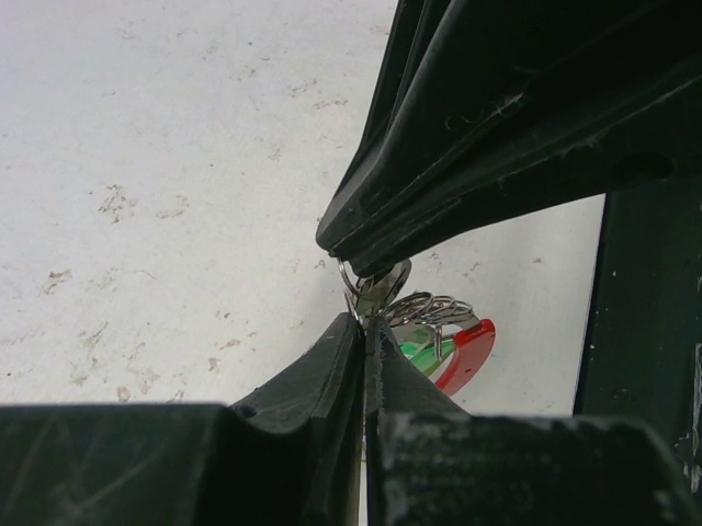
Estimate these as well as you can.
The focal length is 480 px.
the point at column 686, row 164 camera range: 2.6 inches.
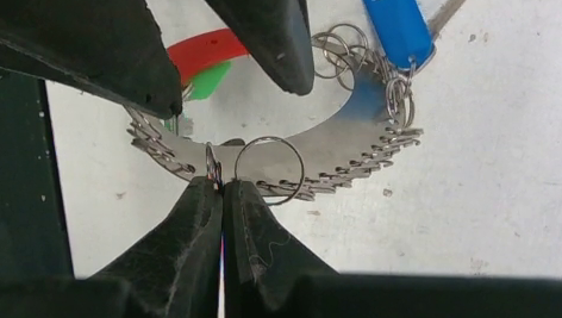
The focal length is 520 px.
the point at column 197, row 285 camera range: 2.8 inches.
